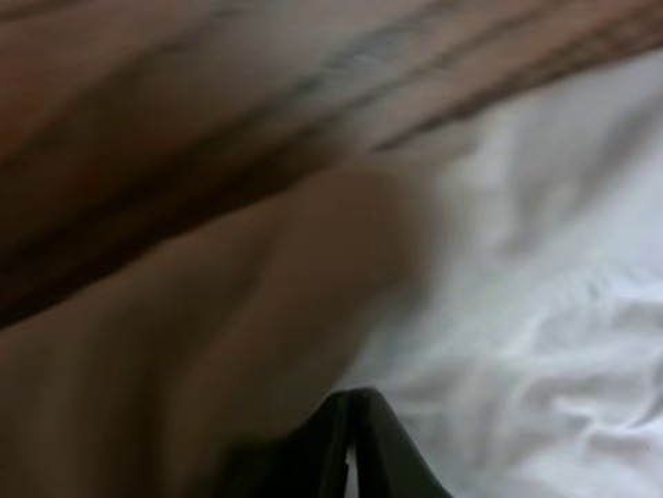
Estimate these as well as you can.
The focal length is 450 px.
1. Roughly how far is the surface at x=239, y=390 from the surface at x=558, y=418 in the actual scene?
8.4 cm
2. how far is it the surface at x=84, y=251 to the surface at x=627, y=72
12.5 cm
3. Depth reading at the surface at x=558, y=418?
11.6 cm
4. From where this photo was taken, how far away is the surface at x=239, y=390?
10.3 cm
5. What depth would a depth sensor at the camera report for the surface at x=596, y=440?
11.9 cm
